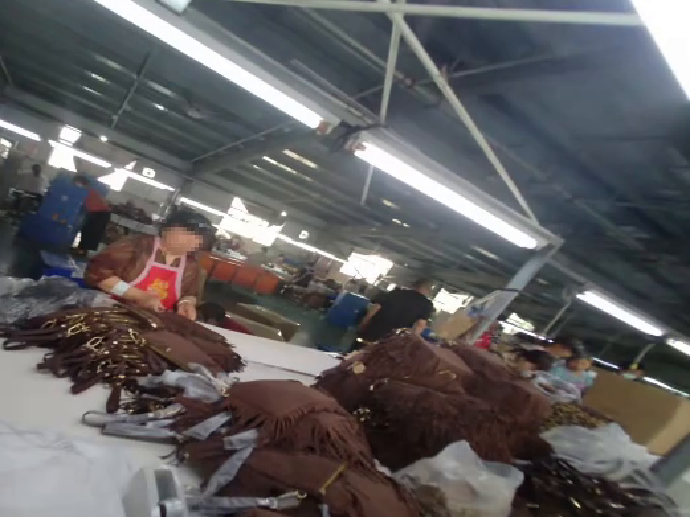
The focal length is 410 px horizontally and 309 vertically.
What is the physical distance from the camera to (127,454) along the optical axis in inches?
23.47

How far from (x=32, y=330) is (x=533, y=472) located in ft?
5.502

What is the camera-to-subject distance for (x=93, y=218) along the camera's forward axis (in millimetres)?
6414

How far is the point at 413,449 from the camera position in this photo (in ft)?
3.801

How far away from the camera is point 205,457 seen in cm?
68.9

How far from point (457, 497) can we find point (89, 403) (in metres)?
0.855

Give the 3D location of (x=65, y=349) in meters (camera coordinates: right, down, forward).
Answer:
(-0.755, 0.320, 0.956)

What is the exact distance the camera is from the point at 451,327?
2.458 metres

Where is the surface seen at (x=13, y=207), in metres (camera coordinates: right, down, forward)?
(-6.237, -1.391, 6.879)

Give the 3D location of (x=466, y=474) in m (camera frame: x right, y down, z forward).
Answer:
(0.273, 0.654, 0.953)

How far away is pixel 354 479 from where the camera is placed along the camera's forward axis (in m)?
0.764

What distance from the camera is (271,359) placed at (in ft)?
5.690

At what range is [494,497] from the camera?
929 millimetres

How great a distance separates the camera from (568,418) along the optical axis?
6.671 feet
